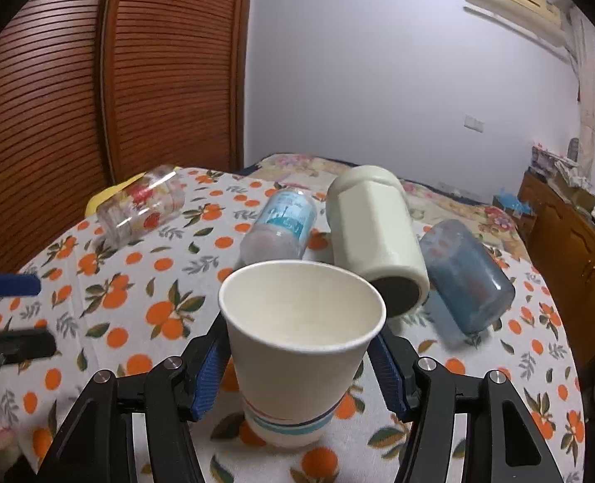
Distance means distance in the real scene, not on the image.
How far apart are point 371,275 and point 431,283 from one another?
0.124 m

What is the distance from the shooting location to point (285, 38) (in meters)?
1.639

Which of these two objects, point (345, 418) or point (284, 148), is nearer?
point (345, 418)

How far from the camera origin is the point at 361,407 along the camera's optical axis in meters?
0.138

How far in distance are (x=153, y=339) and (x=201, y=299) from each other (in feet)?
0.183

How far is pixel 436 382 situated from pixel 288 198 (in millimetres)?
210

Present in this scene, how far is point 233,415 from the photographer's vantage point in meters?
0.128

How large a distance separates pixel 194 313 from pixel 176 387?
0.438 ft

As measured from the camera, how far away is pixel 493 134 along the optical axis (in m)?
1.454

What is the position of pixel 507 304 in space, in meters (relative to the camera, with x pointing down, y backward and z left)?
(0.054, -0.163, -0.184)

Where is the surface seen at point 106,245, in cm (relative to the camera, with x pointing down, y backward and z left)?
(0.3, -24.8, 23.2)

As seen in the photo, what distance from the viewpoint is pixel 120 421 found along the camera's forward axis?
0.163ft

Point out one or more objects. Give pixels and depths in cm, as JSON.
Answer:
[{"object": "orange-print tablecloth", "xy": [148, 304], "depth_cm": 19.0}, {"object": "blue translucent cup", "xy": [467, 275], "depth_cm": 18.2}]

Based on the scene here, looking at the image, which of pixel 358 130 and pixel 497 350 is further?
pixel 358 130

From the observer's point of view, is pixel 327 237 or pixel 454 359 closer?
pixel 454 359

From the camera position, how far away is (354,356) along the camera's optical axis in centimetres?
7.9

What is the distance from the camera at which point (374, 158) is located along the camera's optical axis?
1.981 m

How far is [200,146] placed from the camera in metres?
1.017
